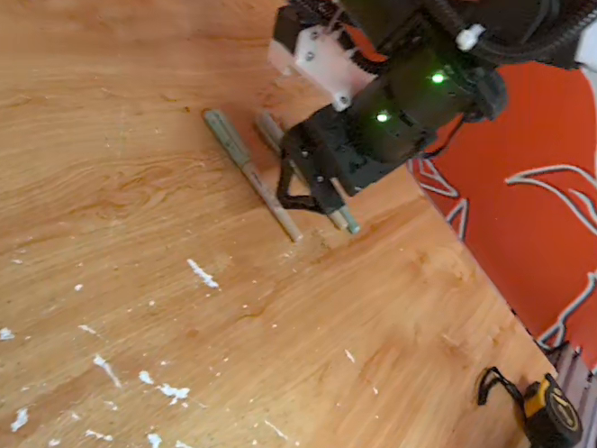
The distance between the camera and the point at <293, 112> comes out to 66.4 cm.
A string stretched from the point at <228, 105> to the point at <317, 179> would measure 17.4 cm.
The point at <317, 179> lies at roughly 46.4 cm from the camera.
Relative to the camera, the point at <176, 149> sits at a depth of 52.1 cm.
From where the picture was taken, the point at <228, 105> is about 59.7 cm away.
The actual distance between the point at <87, 8> and the point at <165, 300> is close to 26.8 cm.
